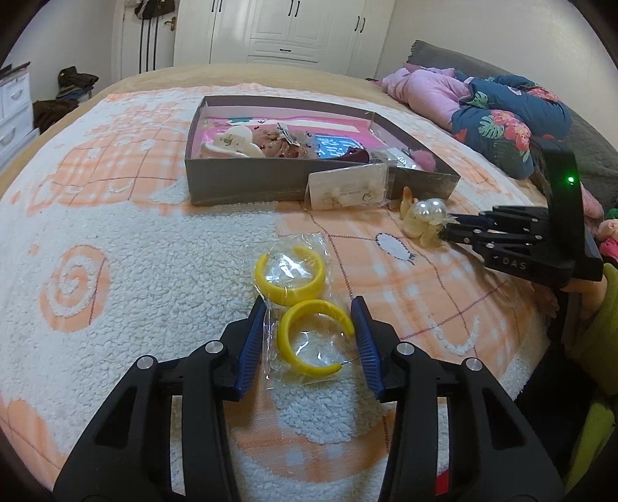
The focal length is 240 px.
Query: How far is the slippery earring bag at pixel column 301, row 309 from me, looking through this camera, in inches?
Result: 4.0 in
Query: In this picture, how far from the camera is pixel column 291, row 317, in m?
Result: 0.098 m
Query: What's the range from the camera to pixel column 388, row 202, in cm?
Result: 22.7 cm
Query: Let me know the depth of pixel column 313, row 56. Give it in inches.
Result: 80.7 in
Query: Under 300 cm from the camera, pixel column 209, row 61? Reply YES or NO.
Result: YES
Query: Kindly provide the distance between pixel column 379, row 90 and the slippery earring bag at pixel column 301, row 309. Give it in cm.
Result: 157.6 cm
